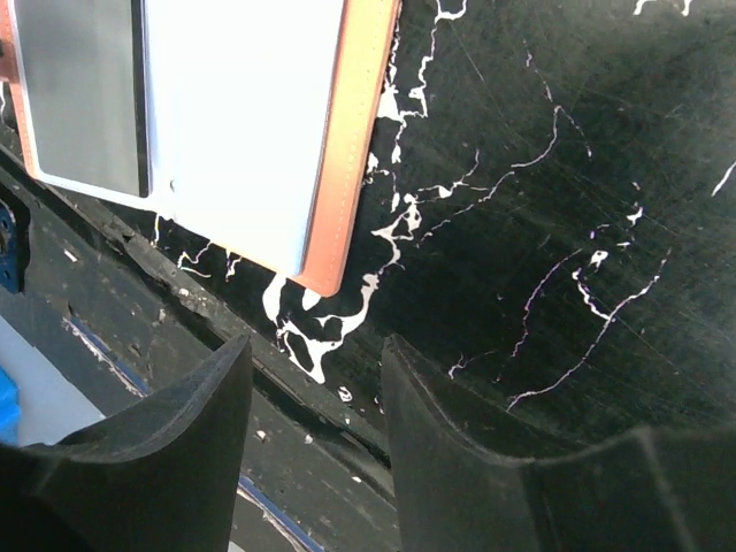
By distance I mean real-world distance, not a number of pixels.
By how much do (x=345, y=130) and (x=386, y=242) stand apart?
0.037 meters

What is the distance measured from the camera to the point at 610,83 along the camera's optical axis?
120mm

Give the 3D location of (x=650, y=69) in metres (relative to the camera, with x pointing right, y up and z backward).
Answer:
(0.062, 0.046, -0.116)

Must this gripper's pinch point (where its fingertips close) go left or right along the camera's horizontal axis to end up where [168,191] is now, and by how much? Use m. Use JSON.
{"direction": "left", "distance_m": 0.064}

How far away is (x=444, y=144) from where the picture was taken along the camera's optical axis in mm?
144

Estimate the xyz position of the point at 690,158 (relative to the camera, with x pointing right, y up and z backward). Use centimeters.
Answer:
(7.2, 2.6, -11.9)

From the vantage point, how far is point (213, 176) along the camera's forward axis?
0.179m

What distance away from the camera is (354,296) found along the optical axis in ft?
0.584

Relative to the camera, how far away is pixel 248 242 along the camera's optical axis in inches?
7.25

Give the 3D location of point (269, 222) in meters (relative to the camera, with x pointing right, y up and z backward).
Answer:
(-0.035, 0.019, -0.176)

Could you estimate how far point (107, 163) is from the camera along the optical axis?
0.195 meters

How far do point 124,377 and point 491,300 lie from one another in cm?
22.4

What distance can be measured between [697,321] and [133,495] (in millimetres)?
132

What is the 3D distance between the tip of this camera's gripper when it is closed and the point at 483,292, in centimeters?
5.3

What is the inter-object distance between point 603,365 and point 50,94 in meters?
0.222

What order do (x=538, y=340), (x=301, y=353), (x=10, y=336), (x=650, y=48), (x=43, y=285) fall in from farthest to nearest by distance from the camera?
(x=10, y=336) → (x=43, y=285) → (x=301, y=353) → (x=538, y=340) → (x=650, y=48)

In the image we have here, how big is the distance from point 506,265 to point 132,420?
4.23 inches

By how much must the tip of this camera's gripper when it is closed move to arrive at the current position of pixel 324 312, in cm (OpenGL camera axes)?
(-0.1, 0.7, -3.9)

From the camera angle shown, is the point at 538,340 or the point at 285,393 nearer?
the point at 538,340

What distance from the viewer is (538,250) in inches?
5.59

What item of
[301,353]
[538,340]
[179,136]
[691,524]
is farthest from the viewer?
[301,353]

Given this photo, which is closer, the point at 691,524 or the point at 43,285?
the point at 691,524

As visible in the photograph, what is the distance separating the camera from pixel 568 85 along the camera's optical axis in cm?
12.4

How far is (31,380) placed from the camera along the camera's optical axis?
13.85 inches

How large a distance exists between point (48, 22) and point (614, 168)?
198 millimetres

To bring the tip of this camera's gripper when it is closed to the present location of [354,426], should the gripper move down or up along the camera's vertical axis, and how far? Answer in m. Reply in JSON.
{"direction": "down", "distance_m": 0.042}

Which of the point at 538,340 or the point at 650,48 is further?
the point at 538,340
